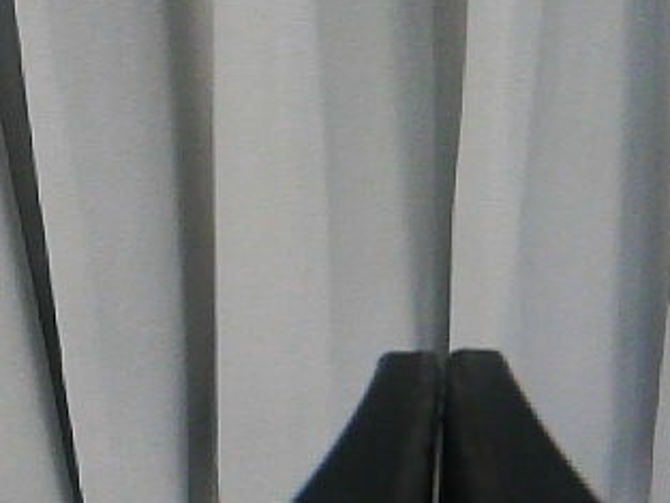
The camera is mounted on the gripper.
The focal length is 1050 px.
The point at 450,31 has a depth from the camera of 50.6 cm.
Comparing the point at 142,174 and the point at 484,69, the smaller distance from the camera belongs to the point at 484,69.
In this image, the depth of the point at 1,489 is roughly 66.4 cm.
The segment joining the point at 230,260 and the point at 450,31 has a length of 16.8 cm.
The camera depth at the point at 50,283 is 62.1 cm.
The depth of the point at 437,315 is 57.2 cm.
